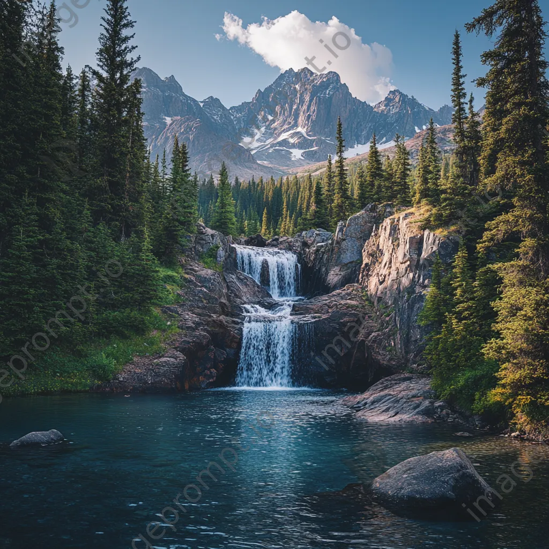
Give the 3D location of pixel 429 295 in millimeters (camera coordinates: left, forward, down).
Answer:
(-11987, 33000, 1594)

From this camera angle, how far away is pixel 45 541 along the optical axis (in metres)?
10.0

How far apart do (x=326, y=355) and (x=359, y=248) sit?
18012mm

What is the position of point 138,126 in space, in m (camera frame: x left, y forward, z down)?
(17.89, 56.25, -19.44)

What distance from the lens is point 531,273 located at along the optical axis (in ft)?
68.6

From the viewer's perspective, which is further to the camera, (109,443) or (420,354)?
(420,354)

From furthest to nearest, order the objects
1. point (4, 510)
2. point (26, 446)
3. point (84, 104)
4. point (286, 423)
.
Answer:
point (84, 104) > point (286, 423) > point (26, 446) > point (4, 510)

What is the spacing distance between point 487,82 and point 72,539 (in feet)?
88.0

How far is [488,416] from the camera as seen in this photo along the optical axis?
24609mm

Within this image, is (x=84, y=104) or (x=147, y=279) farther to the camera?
(x=84, y=104)

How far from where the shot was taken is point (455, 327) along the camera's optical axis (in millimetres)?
27562

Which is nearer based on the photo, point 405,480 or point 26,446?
point 405,480

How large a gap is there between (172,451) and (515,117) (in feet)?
74.3

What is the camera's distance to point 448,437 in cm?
2202

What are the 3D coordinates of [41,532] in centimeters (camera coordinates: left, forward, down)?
(577, 1055, 636)

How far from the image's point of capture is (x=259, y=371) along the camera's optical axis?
4756cm

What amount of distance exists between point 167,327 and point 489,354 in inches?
1211

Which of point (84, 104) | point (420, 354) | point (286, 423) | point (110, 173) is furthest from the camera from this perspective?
point (84, 104)

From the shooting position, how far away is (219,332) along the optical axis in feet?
153

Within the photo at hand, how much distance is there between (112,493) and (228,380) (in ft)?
111

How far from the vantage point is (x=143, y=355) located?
40.1 metres

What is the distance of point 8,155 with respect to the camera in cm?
3616

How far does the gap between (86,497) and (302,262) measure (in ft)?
197
